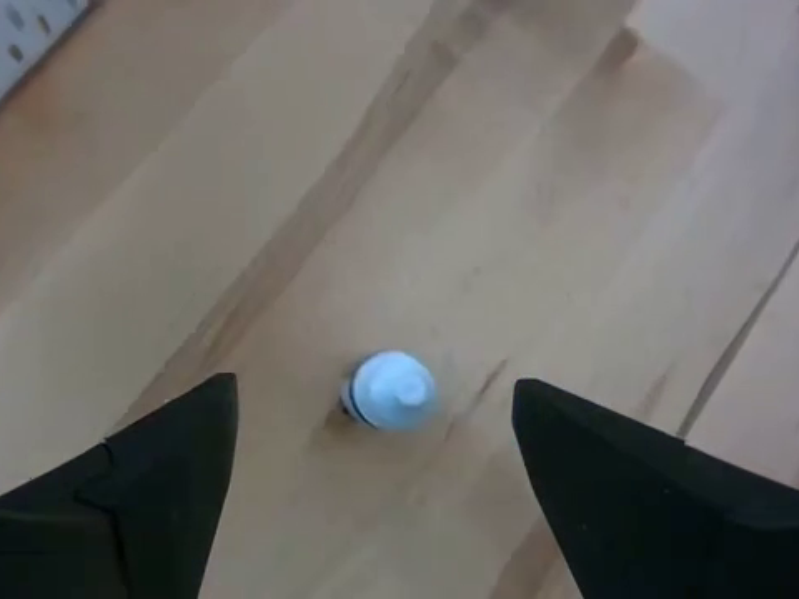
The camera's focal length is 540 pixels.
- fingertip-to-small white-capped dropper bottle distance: 0.3 centimetres
